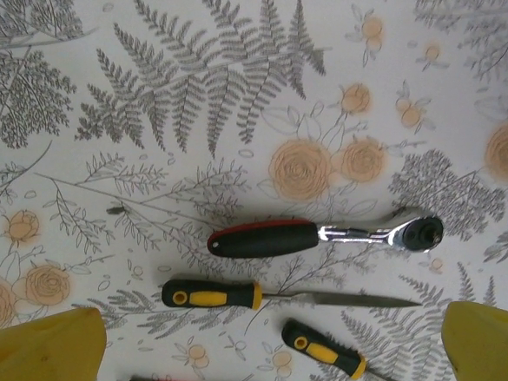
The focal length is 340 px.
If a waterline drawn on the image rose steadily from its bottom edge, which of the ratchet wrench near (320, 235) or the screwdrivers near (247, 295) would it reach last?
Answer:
the ratchet wrench
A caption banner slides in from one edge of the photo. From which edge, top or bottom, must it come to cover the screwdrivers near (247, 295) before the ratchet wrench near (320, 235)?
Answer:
bottom
